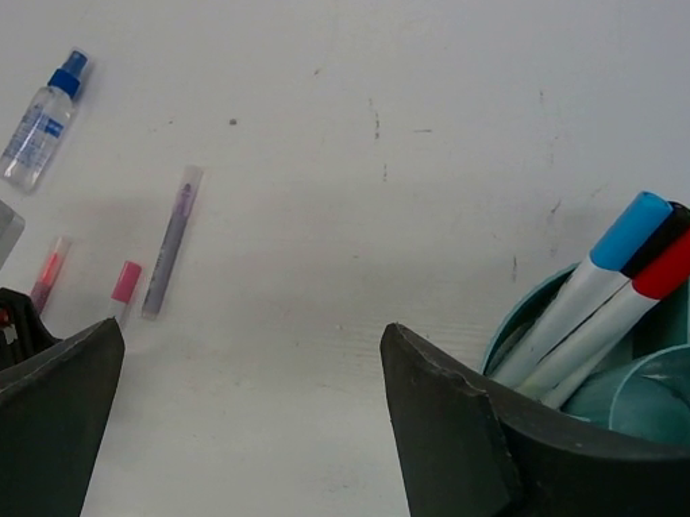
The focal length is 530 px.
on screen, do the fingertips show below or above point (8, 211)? In the photo, the fingertips are below point (8, 211).
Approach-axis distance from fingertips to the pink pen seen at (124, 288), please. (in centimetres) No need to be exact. Something like 16 centimetres.
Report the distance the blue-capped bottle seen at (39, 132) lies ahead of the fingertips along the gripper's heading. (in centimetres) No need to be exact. Estimated 29 centimetres.
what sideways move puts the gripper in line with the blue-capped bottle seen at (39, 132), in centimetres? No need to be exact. It's 19 centimetres left.
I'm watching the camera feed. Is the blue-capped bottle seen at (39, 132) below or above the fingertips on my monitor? The blue-capped bottle seen at (39, 132) appears above the fingertips in the picture.
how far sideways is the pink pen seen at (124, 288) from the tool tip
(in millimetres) My estimate is 105 millimetres left.
